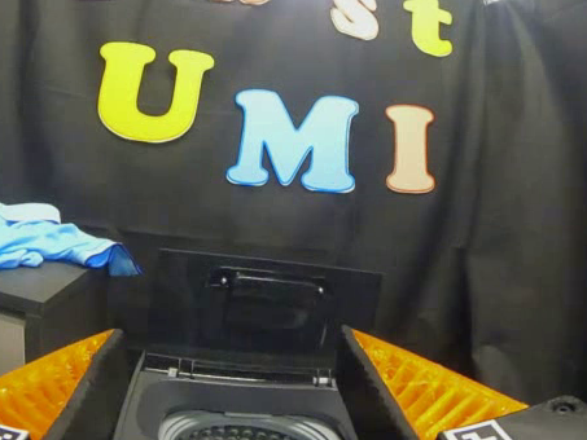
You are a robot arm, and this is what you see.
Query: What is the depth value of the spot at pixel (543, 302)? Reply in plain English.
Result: The spot at pixel (543, 302) is at a depth of 1034 millimeters.
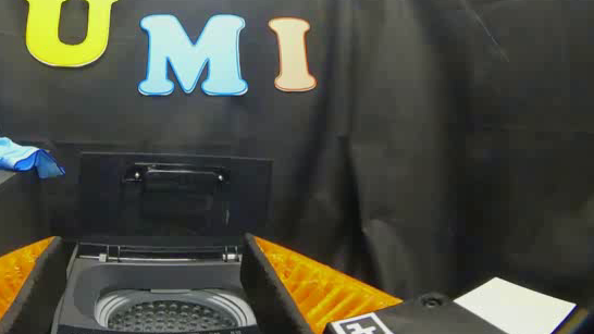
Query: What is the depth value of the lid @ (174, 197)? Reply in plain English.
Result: The lid @ (174, 197) is at a depth of 635 millimeters.
